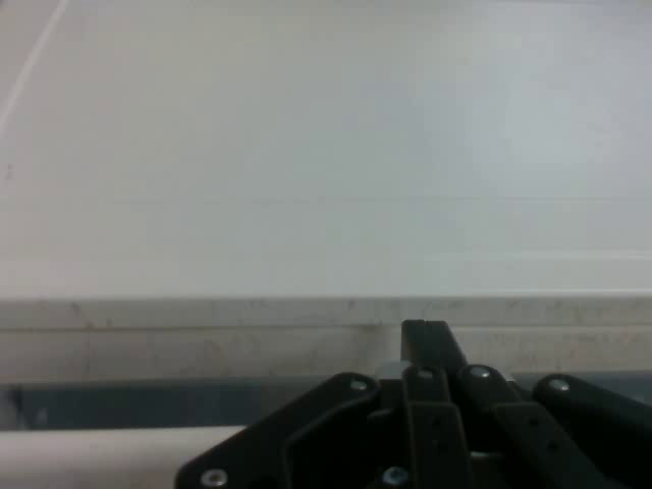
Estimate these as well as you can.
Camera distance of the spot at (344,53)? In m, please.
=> 0.341 m
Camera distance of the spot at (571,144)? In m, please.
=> 0.291 m
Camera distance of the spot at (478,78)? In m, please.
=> 0.330 m
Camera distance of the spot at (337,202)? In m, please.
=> 0.253 m
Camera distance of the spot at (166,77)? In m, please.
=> 0.314 m
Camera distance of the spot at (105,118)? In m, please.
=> 0.286 m
